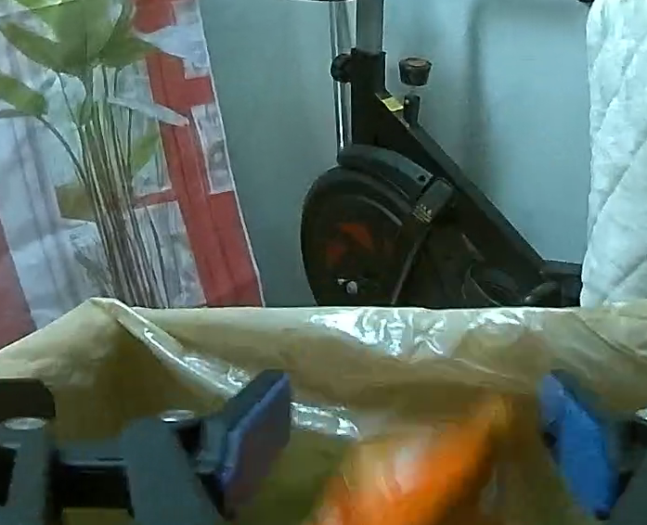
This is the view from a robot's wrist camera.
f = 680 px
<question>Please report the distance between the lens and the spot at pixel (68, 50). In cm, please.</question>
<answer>90.6 cm.</answer>
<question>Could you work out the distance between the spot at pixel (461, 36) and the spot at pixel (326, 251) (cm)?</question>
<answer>48.3 cm.</answer>
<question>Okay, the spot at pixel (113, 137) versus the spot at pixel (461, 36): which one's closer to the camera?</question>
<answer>The spot at pixel (113, 137).</answer>
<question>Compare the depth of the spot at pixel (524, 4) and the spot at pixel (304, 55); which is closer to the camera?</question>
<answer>The spot at pixel (524, 4).</answer>
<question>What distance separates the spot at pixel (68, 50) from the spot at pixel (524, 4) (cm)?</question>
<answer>76.2 cm.</answer>
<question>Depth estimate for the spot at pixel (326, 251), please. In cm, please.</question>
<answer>127.2 cm.</answer>
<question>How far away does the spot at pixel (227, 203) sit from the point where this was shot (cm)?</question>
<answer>111.5 cm.</answer>
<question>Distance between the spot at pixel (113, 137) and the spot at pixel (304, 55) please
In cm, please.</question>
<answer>49.8 cm.</answer>
